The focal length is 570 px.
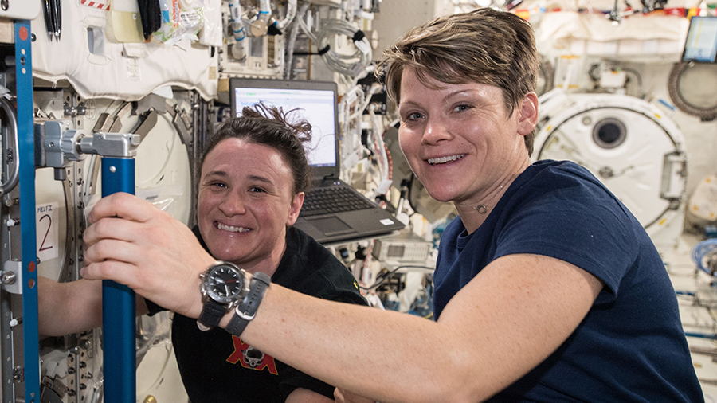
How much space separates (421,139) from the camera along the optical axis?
1.33m

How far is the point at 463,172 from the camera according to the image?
126cm

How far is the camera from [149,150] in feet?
6.41

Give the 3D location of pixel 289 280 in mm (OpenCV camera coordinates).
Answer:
(-176, 203, 1447)

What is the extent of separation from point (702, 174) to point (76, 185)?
308 inches

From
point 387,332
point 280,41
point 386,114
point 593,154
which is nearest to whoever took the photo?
point 387,332

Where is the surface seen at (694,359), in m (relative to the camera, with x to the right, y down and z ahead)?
(2.45, 1.15, 4.12)

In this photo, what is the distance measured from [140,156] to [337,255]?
1.48 m

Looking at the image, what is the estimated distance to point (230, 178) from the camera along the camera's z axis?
1456 mm

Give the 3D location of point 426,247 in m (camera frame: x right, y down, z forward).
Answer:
(0.38, 0.26, 3.16)

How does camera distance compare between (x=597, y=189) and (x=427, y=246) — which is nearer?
(x=597, y=189)

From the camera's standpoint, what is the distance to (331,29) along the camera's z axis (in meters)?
2.83

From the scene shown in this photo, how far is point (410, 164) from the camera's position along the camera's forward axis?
1.43m

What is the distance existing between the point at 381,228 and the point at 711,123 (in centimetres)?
657

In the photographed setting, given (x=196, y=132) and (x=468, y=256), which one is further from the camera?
(x=196, y=132)

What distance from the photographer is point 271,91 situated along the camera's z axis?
7.99ft

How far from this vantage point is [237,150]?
1.48 metres

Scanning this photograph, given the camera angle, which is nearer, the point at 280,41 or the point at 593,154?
the point at 280,41

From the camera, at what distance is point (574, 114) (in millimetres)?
5941

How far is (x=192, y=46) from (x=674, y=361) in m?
1.76

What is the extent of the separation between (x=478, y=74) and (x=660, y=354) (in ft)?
2.15

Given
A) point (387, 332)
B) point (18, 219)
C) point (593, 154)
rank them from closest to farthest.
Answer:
point (387, 332) → point (18, 219) → point (593, 154)

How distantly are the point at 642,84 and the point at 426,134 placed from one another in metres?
7.14
